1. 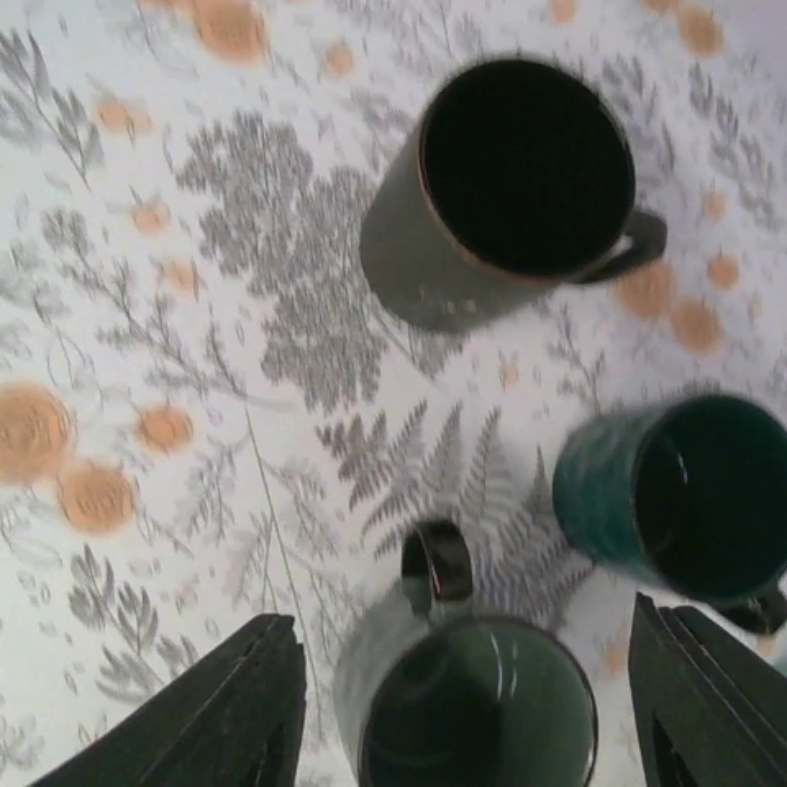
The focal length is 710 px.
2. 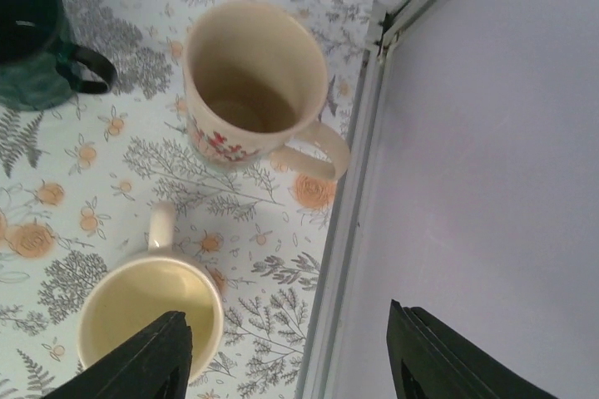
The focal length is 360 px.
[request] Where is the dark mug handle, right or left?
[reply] left
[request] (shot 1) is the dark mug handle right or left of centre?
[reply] right
